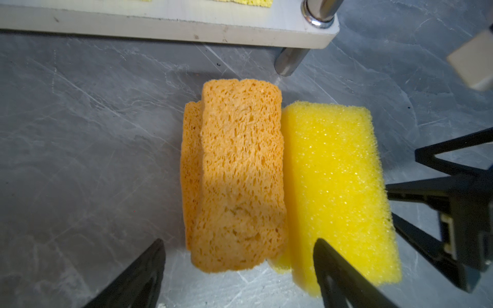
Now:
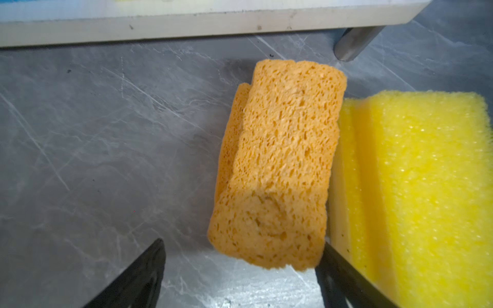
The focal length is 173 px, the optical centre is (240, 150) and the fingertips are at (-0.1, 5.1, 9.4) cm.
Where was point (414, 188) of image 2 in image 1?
[317, 181]
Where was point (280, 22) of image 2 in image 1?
[215, 35]
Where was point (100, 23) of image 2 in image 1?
[16, 12]
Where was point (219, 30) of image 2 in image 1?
[156, 35]
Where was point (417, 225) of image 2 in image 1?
[318, 213]
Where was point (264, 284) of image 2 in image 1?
[202, 282]
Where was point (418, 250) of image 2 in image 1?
[317, 233]
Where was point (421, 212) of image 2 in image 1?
[321, 201]
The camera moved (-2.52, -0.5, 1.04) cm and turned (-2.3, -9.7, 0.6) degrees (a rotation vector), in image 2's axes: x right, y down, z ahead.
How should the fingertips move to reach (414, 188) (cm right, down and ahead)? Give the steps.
Same point in image 1: (317, 181)
Lens distortion: small
Corrected for the turn = (317, 181) rotated by (2.3, 9.7, -0.6) degrees = (355, 175)
Parallax in x = 355 - 414 = -59 px
Pixels from centre = 355 - 240 = 115 px
Depth = (focal length · move right - pixels from centre · move ahead) / parallax = (173 · (-2.52) - 115 · 1.04) / (-59) = (-435.96 - 119.6) / (-59) = -555.56 / (-59) = 9.4 cm
Right of the camera ≈ 9.5 cm
Down from the camera ≈ 1.9 cm
From the fingertips = (right, down, depth) - fingertips = (9.5, 1.9, 9.4) - (-0.1, 5.1, 9.4) = (9.6, -3.2, 0.0) cm
Is that point where the fingertips would close? no
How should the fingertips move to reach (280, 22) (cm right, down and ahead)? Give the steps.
Same point in image 1: (215, 35)
Lens distortion: small
Corrected for the turn = (215, 35) rotated by (2.3, 9.7, -0.6) degrees = (243, 26)
Parallax in x = 243 - 280 = -37 px
Pixels from centre = 243 - 240 = 3 px
Depth = (focal length · move right - pixels from centre · move ahead) / parallax = (173 · (-2.52) - 3 · 1.04) / (-37) = (-435.96 - 3.12) / (-37) = -439.08 / (-37) = 11.9 cm
Right of the camera ≈ 2.7 cm
Down from the camera ≈ -8.3 cm
From the fingertips = (right, down, depth) - fingertips = (2.7, -8.3, 11.9) - (-0.1, 5.1, 9.4) = (2.8, -13.4, 2.5) cm
Is that point where the fingertips would close? no
